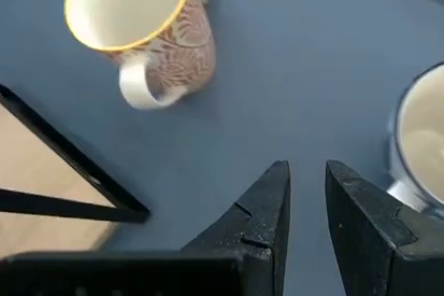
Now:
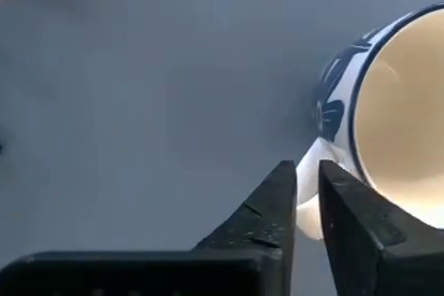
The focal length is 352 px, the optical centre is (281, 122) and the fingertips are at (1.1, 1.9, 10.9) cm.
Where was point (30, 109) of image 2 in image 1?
[173, 184]
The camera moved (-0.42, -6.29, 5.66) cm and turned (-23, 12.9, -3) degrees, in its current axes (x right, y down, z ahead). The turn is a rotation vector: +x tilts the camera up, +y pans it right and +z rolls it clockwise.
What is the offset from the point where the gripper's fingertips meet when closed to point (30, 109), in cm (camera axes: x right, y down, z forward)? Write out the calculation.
Match in image 1: (173, 184)
Lens distortion: small
With the camera's turn undone = (173, 184) rotated by (23, -12.9, 3) degrees = (75, 30)
Disparity in y = 30 - 109 = -79 px
Pixels from centre = 30 - 122 = -92 px
Depth = (focal length * move down - pixels from centre * move ahead) / disparity = (352 * (-6.29) - (-92) * 5.66) / (-79) = (-2214.08 - (-520.72)) / (-79) = -1693.36 / (-79) = 21.4 cm
Right of the camera ~ -15.5 cm
Down from the camera ~ -0.8 cm
Offset = (right, down, depth) - fingertips = (-15.5, -0.8, 21.4) - (1.1, 1.9, 10.9) = (-16.6, -2.7, 10.5) cm
If I closed now, would that point be between the fingertips? no
